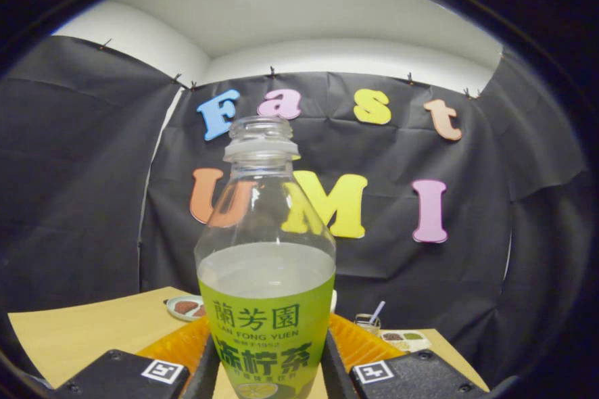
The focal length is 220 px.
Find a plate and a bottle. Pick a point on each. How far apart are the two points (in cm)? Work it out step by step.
Plate: pixel (196, 299), depth ≈ 76.2 cm
Bottle: pixel (265, 248), depth ≈ 8.1 cm
Gap across the image ≈ 43.6 cm
Depth gap = 76.2 − 8.1 = 68.1 cm
Total distance = √(gap across the image² + depth gap²) = √(43.6² + 68.1²) = 80.9 cm
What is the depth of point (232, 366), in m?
0.088
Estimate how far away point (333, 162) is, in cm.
83.7
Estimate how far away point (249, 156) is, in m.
0.092
